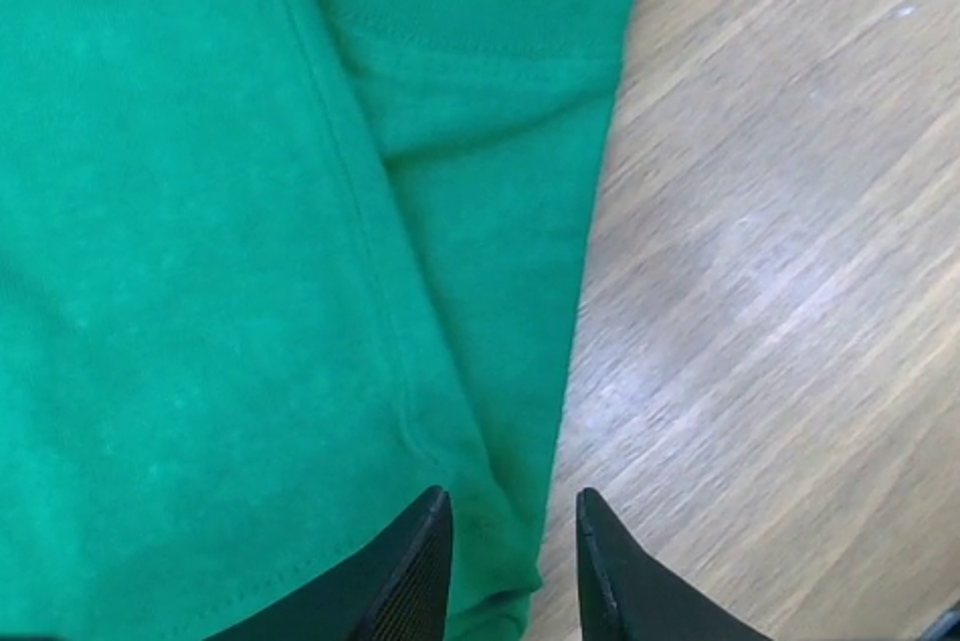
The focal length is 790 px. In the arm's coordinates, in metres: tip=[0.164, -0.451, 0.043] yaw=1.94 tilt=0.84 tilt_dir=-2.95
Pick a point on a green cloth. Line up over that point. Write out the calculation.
Green cloth: at (243, 176)
Where the gripper would land: (493, 490)
Offset right in the picture ≈ -0.049 m
Offset up in the picture ≈ 0.064 m
Picture right, in the arm's axes = (cos(yaw), sin(yaw)) = (cos(1.94), sin(1.94)) = (-0.361, 0.933)
Picture up, in the arm's axes = (-sin(yaw), cos(yaw)) = (-0.933, -0.361)
Move = offset right * picture right + offset up * picture up = -0.049 * (-0.361, 0.933) + 0.064 * (-0.933, -0.361) = (-0.042, -0.069) m
Goal = tip + move = (0.164, -0.451) + (-0.042, -0.069) = (0.122, -0.520) m
Length of the move = sqrt((-0.042)^2 + (-0.069)^2) = 0.081 m
Lined up before moving (within 0.02 m)? 0.081 >= 0.02, so no
